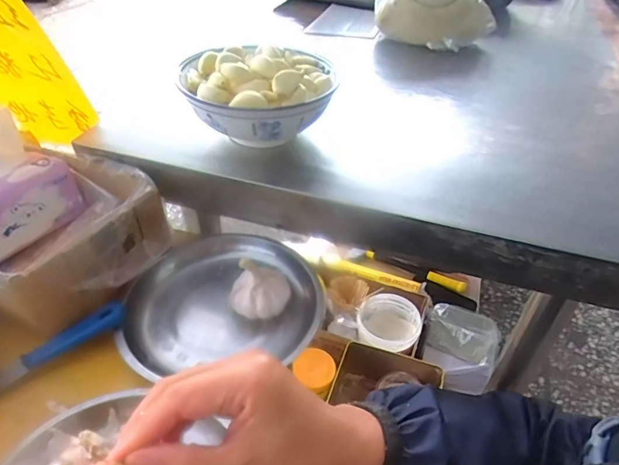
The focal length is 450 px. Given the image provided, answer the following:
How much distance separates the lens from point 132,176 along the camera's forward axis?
447 millimetres

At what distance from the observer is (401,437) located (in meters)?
0.252

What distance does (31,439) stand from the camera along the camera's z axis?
0.325 metres

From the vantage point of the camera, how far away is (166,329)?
0.434 meters

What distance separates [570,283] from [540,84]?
35.1 cm

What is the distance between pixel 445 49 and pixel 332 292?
1.666 ft

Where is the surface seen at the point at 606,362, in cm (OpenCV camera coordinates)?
(80.7, 35.3, 118.1)

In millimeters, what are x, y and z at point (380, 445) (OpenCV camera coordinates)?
(40, 119, 249)

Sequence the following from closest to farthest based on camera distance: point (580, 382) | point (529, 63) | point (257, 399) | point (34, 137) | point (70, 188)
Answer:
point (257, 399) < point (70, 188) < point (34, 137) < point (529, 63) < point (580, 382)

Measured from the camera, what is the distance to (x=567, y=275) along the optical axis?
0.366 meters

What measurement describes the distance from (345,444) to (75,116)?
46.5cm

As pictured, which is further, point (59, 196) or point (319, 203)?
point (59, 196)

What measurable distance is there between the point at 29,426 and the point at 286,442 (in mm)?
249

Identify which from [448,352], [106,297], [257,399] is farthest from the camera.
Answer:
[448,352]

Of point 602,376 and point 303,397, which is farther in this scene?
point 602,376

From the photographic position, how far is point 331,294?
0.942m

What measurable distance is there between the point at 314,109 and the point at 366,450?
0.288 metres

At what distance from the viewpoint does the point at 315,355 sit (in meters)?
0.837

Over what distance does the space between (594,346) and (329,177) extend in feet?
3.766

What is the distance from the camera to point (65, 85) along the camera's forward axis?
0.486 m

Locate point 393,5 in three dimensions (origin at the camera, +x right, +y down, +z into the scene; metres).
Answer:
(0.130, -0.351, 0.691)

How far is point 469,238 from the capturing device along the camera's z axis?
37.9 centimetres

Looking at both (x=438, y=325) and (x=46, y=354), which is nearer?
(x=46, y=354)
